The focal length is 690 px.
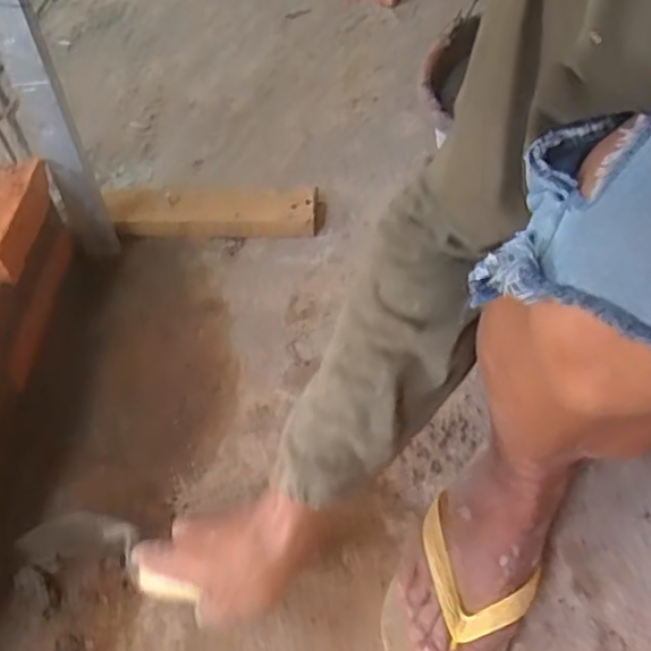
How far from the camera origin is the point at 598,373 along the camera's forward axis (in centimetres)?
26.3

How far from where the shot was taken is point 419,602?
0.564 metres

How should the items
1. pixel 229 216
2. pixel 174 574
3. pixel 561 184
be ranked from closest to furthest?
pixel 561 184
pixel 174 574
pixel 229 216

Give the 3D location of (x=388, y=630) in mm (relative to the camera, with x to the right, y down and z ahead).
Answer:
(49, 240, 562)

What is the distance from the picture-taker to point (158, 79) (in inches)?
39.28

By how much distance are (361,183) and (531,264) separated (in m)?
0.651

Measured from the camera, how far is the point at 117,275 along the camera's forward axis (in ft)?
2.633

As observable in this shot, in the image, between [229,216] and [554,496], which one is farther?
[229,216]

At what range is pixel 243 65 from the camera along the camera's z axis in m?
1.035

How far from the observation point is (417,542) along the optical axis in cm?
60.2

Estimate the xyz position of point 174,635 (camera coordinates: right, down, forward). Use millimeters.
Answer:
(-125, 255, 576)

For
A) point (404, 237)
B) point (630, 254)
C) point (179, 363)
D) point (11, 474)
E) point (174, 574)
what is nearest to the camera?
point (630, 254)

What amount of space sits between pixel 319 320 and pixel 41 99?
35.3 centimetres

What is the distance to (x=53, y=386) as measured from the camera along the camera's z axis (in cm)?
71.3

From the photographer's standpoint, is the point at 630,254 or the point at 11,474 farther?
the point at 11,474

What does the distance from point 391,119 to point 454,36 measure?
19.1cm

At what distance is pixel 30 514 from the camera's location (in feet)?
2.055

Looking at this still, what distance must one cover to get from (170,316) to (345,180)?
0.967 feet

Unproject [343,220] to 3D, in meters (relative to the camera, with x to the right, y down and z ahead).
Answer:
(0.021, -0.129, 0.845)

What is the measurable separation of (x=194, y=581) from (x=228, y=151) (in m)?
0.602

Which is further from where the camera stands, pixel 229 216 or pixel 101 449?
pixel 229 216

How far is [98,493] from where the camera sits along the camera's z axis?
640 millimetres

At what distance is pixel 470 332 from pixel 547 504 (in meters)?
0.205
